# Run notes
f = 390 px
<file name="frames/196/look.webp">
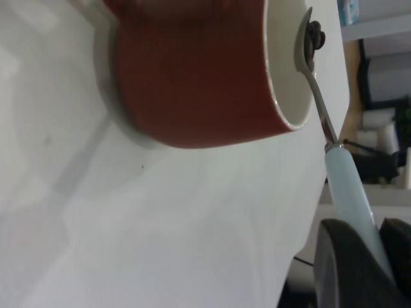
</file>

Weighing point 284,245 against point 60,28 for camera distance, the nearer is point 60,28.
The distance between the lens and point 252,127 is 196 mm.
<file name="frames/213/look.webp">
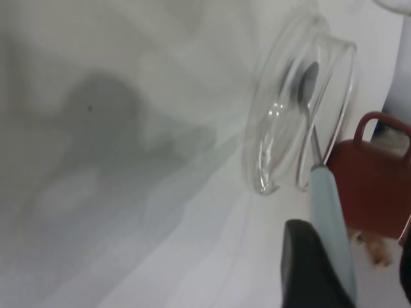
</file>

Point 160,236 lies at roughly 134 mm from the camera.
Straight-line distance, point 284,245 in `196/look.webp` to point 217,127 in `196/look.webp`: 286 mm.
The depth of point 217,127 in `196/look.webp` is 198 mm.
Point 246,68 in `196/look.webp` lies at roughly 174 mm from the camera.
